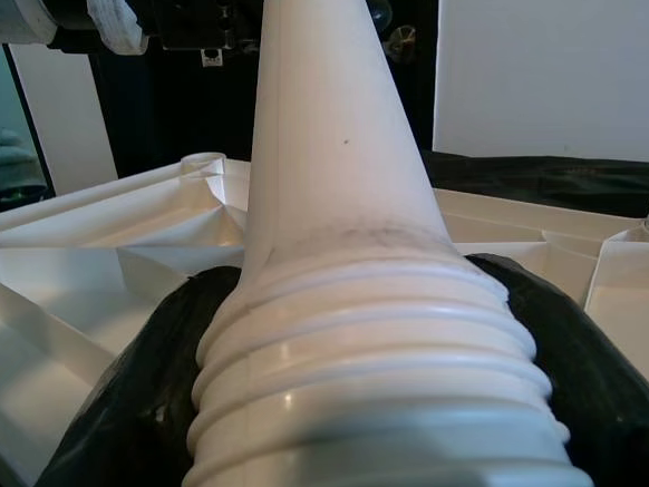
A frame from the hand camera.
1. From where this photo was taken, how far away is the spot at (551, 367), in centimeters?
6.5 centimeters
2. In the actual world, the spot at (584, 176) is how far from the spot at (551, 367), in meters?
0.498 meters
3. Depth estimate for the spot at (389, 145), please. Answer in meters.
0.072 meters
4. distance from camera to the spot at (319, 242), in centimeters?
6.1 centimeters
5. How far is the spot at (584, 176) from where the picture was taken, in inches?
19.2 inches
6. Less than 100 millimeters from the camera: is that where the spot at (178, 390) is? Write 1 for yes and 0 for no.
1
